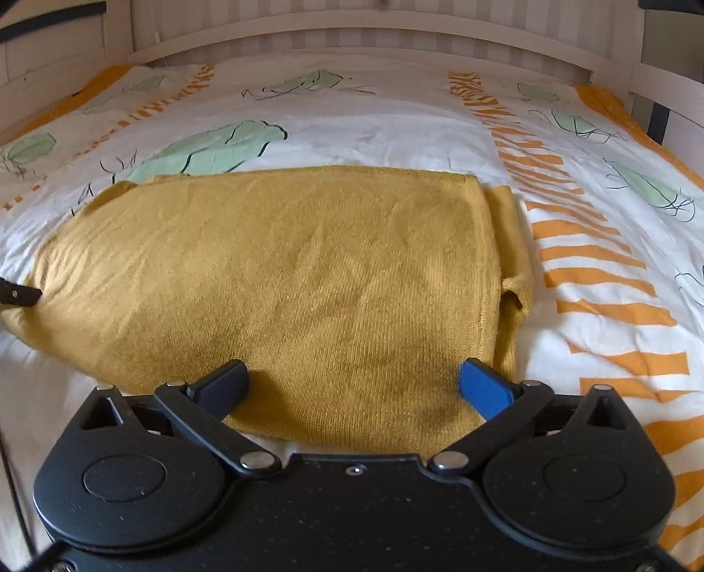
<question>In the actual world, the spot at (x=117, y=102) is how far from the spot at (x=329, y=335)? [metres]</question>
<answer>They're about 0.981 m apart.</answer>
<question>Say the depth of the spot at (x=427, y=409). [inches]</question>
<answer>Looks like 4.7 in.</answer>
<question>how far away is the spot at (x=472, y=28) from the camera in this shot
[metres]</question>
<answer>Approximately 0.728 m.</answer>
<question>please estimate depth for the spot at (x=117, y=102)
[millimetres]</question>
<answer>626 mm.</answer>
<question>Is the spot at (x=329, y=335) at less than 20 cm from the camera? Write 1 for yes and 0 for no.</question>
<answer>1</answer>
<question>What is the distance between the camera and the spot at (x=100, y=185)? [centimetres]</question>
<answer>Approximately 33.3 cm.</answer>
